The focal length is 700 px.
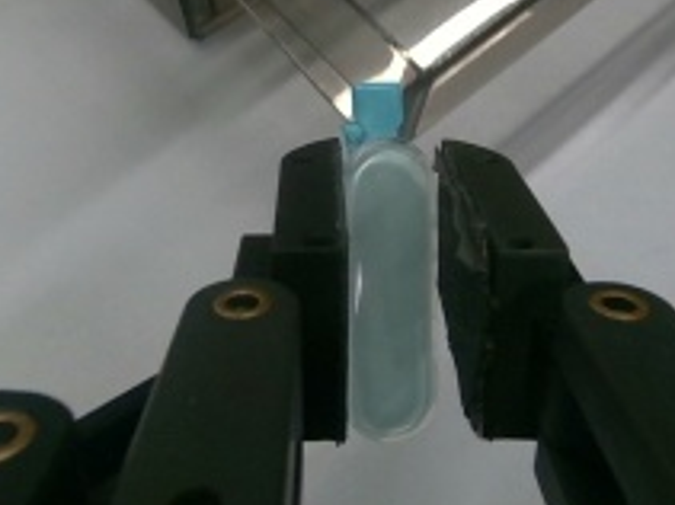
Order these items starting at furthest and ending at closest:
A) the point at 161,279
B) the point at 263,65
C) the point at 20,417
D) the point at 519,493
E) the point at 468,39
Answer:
the point at 263,65, the point at 161,279, the point at 519,493, the point at 468,39, the point at 20,417

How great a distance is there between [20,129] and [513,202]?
158mm

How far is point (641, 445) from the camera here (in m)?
0.06

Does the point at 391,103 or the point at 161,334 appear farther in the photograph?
the point at 161,334

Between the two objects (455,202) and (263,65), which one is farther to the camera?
(263,65)

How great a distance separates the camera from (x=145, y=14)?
214mm

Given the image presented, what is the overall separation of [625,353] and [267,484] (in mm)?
38

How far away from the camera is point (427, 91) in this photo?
0.445ft

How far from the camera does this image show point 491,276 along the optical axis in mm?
82

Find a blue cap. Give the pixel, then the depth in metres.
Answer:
(379,110), 0.101 metres

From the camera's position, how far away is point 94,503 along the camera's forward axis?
6.8 centimetres

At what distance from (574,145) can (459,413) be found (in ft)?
0.27

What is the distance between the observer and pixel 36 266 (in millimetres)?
181

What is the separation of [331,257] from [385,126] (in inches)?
1.11

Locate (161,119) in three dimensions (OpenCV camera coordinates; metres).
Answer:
(-0.051, -0.038, 0.198)

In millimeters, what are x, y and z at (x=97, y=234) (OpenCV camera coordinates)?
(-63, -5, 185)

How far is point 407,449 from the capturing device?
0.16 metres

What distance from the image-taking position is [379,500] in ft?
0.52
